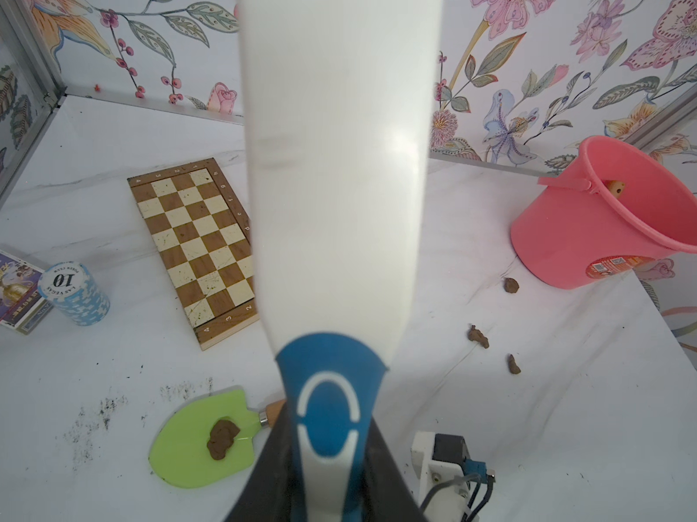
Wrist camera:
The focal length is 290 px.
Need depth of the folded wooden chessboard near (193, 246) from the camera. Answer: About 34.9 centimetres.
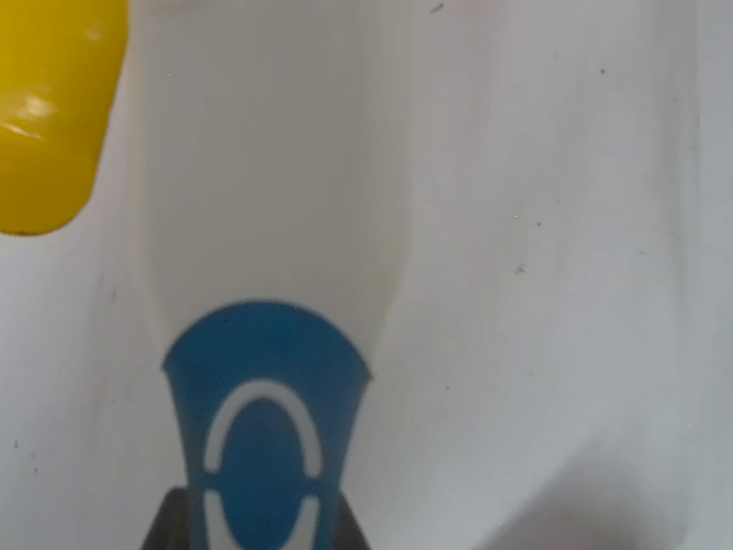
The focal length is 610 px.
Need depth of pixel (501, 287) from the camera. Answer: About 17.1 centimetres.
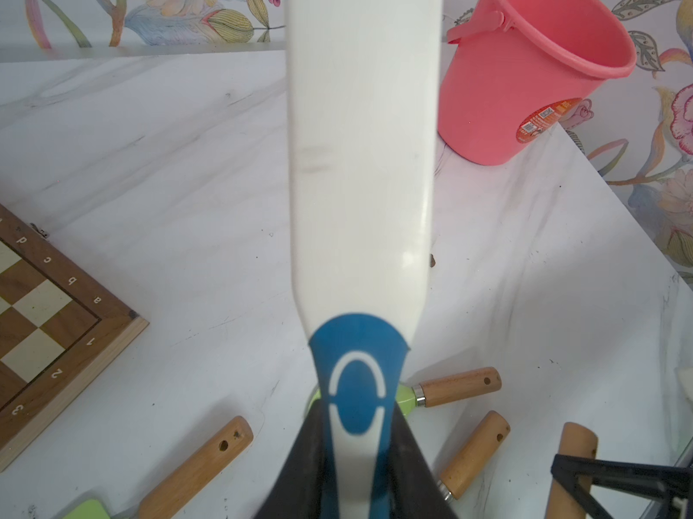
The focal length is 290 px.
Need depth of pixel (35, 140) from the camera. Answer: About 30.3 centimetres.
